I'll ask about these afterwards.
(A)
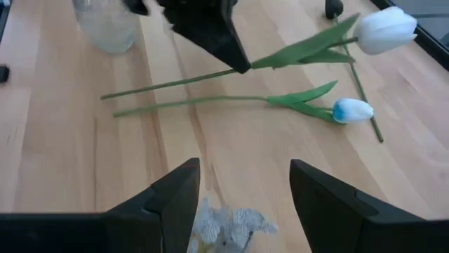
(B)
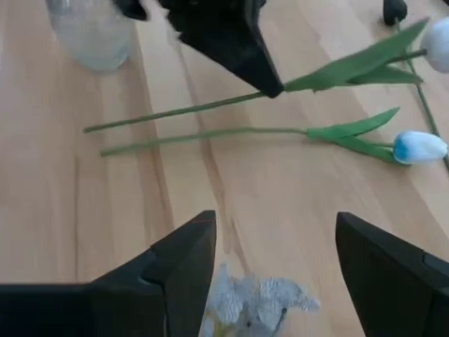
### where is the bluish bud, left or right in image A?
right

